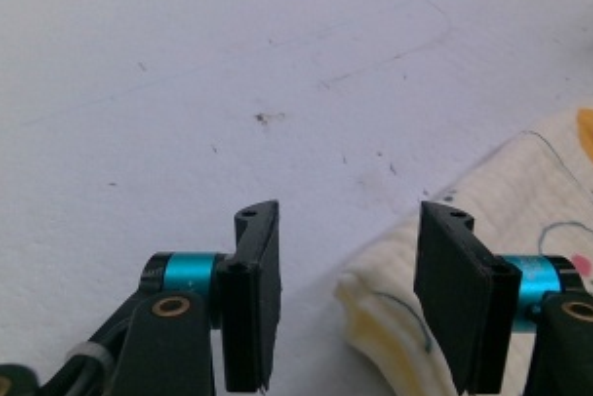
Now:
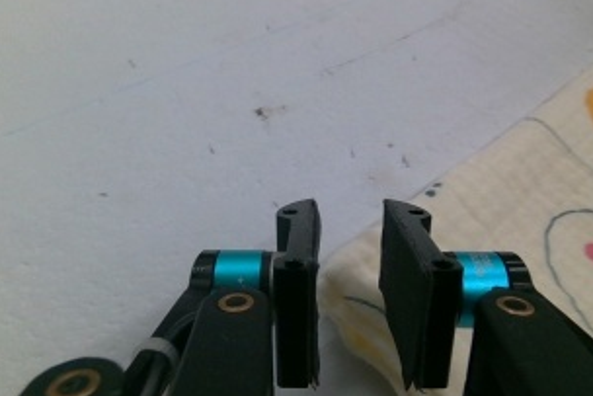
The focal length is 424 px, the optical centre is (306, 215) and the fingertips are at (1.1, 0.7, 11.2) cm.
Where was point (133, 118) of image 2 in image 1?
[142, 116]
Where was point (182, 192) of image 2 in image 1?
[186, 185]
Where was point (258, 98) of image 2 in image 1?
[259, 105]
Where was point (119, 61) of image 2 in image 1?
[131, 63]
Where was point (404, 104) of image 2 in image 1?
[394, 117]
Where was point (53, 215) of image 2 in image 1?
[65, 200]
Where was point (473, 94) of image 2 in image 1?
[457, 112]
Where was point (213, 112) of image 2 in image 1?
[217, 115]
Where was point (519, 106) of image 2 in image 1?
[500, 125]
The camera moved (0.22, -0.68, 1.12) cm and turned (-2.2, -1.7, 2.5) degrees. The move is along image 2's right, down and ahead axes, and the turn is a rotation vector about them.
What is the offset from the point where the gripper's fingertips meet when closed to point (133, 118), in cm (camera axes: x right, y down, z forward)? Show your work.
Match in image 1: (142, 116)
Lens distortion: small
Without the rotation = (142, 116) rotated by (2.2, 1.7, -2.5) degrees = (150, 107)
Shift in x = 150 - 133 = 17 px
Pixels from centre = 150 - 306 = -156 px
Depth = (focal length * move right - pixels from centre * move ahead) / shift = (424 * 0.22 - (-156) * 1.12) / 17 = (93.28 - (-174.72)) / 17 = 268 / 17 = 15.8 cm
Right of the camera = (x - centre x) * depth / focal length = (133 - 306) * 15.8 / 424 = -6.4 cm
Down from the camera = (y - centre y) * depth / focal length = (118 - 215) * 15.8 / 424 = -3.6 cm
Offset = (right, down, depth) - fingertips = (-6.4, -3.6, 15.8) - (1.1, 0.7, 11.2) = (-7.5, -4.3, 4.6) cm
Between the fingers? no
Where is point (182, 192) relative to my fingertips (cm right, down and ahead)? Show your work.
Match in image 1: (186, 185)
Lens distortion: small
Without the rotation = (186, 185) rotated by (2.2, 1.7, -2.5) degrees = (198, 174)
Shift in y = 174 - 192 = -18 px
Pixels from centre = 174 - 215 = -41 px
Depth = (focal length * move down - pixels from centre * move ahead) / shift = (424 * (-0.68) - (-41) * 1.12) / (-18) = (-288.32 - (-45.92)) / (-18) = -242.4 / (-18) = 13.5 cm
Right of the camera = (x - centre x) * depth / focal length = (182 - 306) * 13.5 / 424 = -3.9 cm
Down from the camera = (y - centre y) * depth / focal length = (192 - 215) * 13.5 / 424 = -0.7 cm
Offset = (right, down, depth) - fingertips = (-3.9, -0.7, 13.5) - (1.1, 0.7, 11.2) = (-5.0, -1.4, 2.3) cm
Between the fingers? no
